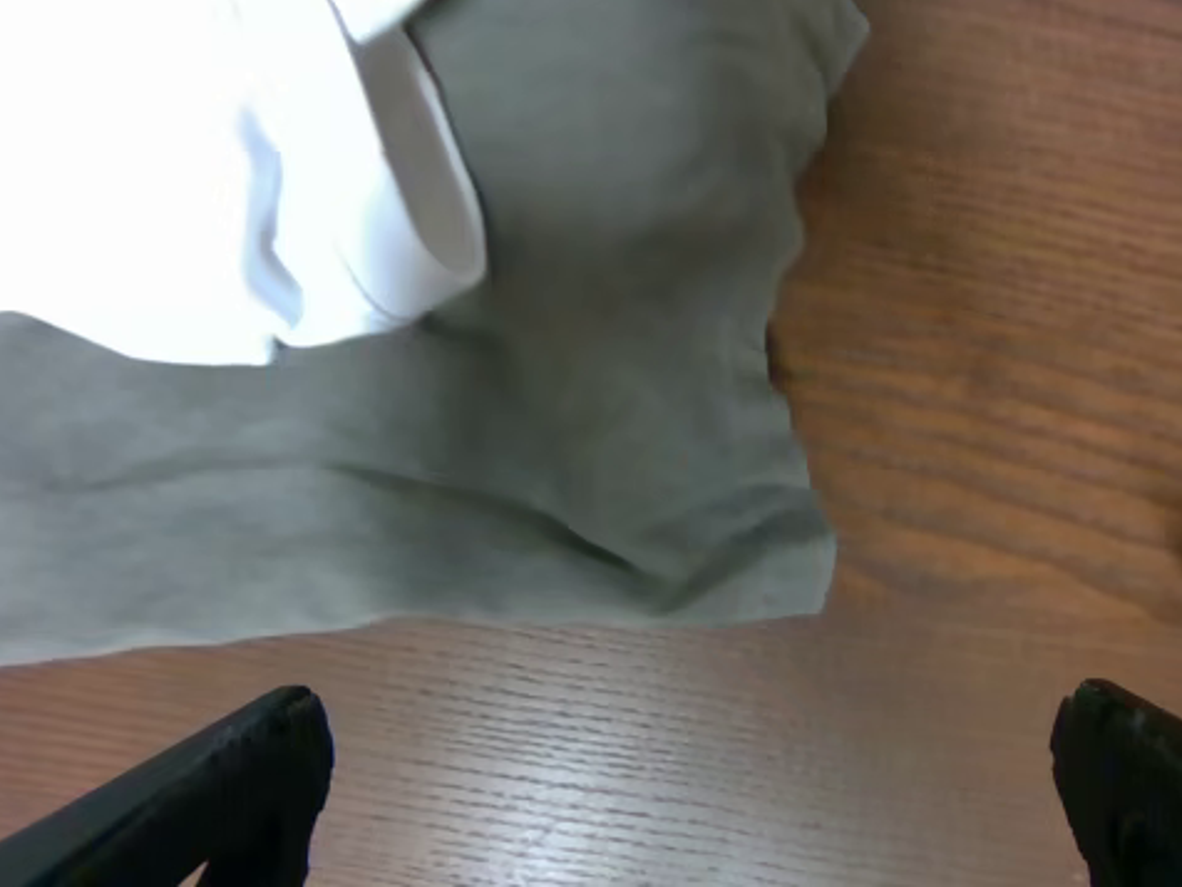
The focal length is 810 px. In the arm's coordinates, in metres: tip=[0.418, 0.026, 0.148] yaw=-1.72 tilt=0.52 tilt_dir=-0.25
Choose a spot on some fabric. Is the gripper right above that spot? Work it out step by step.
Fabric: pixel (520, 463)
Going straight down, the gripper lands at: (669, 619)
Gap right in the picture ≈ -0.032 m
Gap up in the picture ≈ 0.034 m
Picture right, in the arm's axes = (cos(yaw), sin(yaw)) = (cos(-1.72), sin(-1.72)) = (-0.149, -0.989)
Picture up, in the arm's axes = (-sin(yaw), cos(yaw)) = (0.989, -0.149)
Move = gap right · picture right + gap up · picture up = -0.032 · (-0.149, -0.989) + 0.034 · (0.989, -0.149) = (0.038, 0.027) m
New position = tip + move = (0.418, 0.026) + (0.038, 0.027) = (0.456, 0.053) m
Length of the move = √(0.038² + 0.027²) = 0.047 m
Lined up (within 0.02 m)? 0.047 ≥ 0.02, so no
